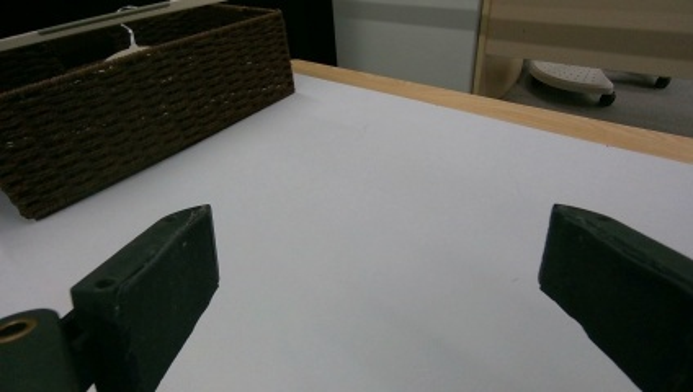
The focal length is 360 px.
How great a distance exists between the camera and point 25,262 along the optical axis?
322 mm

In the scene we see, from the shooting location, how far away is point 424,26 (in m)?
1.45

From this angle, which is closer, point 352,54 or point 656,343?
point 656,343

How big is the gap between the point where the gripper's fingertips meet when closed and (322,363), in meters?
0.15

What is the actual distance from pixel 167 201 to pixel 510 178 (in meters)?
0.35

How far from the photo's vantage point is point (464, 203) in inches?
12.69

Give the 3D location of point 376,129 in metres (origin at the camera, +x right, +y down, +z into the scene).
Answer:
(0.038, -0.082, 0.443)

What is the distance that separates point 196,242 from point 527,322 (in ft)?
0.73

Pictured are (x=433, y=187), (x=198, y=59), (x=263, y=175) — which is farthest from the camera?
(x=198, y=59)

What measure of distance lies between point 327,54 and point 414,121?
129.4cm

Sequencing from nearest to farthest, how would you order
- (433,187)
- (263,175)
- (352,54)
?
1. (433,187)
2. (263,175)
3. (352,54)

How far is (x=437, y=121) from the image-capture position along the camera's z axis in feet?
1.46

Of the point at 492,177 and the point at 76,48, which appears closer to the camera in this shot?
the point at 492,177

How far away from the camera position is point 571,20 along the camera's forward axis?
1.19 metres

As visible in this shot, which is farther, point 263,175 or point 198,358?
point 263,175

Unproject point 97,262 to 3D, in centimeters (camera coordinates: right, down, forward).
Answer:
(-22.0, 5.9, 31.2)

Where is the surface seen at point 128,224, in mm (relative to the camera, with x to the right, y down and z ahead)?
(-216, 29, 350)

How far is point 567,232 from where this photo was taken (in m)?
0.08

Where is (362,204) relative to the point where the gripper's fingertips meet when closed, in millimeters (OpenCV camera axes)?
(6, 2, 223)

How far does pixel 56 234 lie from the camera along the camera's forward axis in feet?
1.14

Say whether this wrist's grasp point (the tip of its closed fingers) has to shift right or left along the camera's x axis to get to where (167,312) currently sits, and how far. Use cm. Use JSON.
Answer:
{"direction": "left", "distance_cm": 4.4}

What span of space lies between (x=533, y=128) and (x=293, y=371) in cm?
36.4

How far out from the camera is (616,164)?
1.123ft

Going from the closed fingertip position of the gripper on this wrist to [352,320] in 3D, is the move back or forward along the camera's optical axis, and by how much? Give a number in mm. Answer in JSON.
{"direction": "forward", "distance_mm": 130}

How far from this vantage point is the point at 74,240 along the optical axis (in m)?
0.34

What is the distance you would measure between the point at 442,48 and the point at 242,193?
1.35 metres

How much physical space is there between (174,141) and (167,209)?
0.373ft
